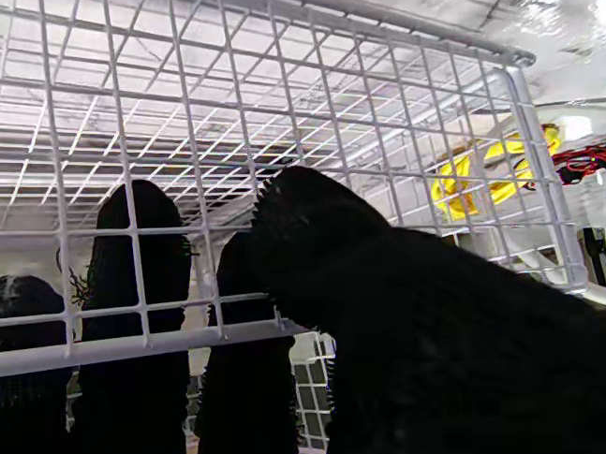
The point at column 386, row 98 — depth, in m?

About 0.252 m

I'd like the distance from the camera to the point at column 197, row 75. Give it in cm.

About 19.0 cm

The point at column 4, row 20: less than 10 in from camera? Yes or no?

Yes

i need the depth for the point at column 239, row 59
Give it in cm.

About 19.1 cm

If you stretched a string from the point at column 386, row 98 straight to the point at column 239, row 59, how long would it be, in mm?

About 87 mm

